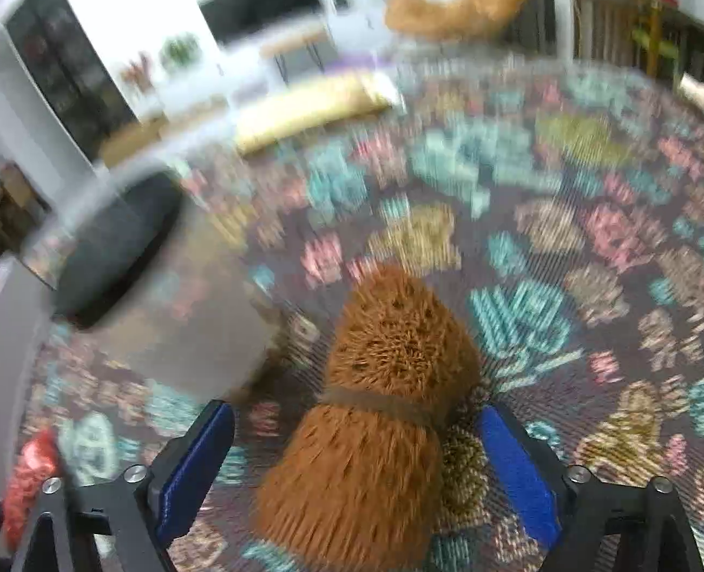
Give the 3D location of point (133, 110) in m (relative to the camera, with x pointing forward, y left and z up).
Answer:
(2.139, 1.873, 1.561)

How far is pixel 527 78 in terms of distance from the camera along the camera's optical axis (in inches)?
13.80

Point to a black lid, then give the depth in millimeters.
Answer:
(119, 247), 109 millimeters

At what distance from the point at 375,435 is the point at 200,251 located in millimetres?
92

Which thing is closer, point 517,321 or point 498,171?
point 517,321

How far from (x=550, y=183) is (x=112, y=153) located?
9.948 ft

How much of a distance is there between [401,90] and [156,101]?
277.3cm

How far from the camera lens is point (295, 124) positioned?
34.2cm

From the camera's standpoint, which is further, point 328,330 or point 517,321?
point 328,330

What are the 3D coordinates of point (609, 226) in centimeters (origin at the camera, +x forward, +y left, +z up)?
(18.7, -18.5, 4.7)

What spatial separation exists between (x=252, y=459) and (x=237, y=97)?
2686mm

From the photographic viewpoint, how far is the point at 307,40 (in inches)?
72.07

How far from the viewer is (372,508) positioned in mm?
77

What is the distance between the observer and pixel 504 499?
0.119 m

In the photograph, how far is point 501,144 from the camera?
10.41 inches

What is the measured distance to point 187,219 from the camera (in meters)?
0.116

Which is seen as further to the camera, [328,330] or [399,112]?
[399,112]

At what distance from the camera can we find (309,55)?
1985 mm
